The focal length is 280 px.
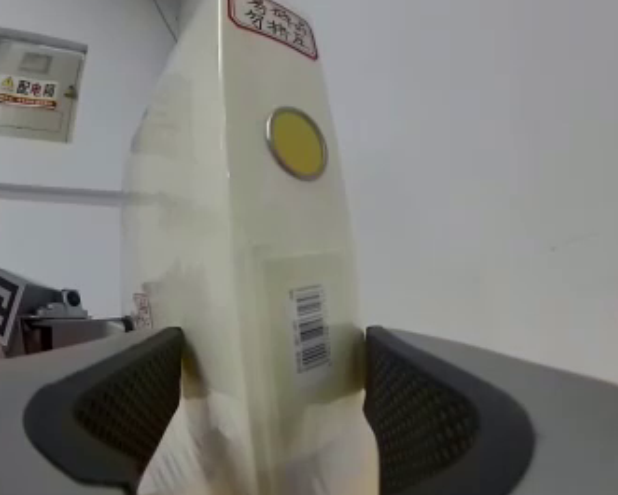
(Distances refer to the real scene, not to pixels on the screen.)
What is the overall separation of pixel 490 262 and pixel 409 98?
31.1 centimetres

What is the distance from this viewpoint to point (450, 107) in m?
0.414

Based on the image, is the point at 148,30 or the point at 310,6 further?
the point at 148,30

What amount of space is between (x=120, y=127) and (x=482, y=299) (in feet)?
4.213

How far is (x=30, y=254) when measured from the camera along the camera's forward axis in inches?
27.94

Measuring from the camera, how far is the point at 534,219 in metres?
0.365

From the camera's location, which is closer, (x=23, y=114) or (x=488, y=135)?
(x=488, y=135)

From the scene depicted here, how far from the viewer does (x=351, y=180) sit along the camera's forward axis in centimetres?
56.5

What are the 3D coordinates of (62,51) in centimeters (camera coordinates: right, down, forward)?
(-107.6, -80.6, 75.4)

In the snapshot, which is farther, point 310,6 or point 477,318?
point 310,6

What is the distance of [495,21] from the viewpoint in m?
0.329

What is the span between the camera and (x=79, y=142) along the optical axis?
82.5cm

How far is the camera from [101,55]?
0.866 meters

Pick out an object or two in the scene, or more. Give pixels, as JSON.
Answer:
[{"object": "folder", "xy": [264, 245]}, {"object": "round yellow sticker", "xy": [297, 144]}]

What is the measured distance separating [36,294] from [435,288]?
0.554 metres

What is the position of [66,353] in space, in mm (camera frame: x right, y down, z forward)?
(-75, 38, 72)

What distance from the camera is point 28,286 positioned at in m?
0.204

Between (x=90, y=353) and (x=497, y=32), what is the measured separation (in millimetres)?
588
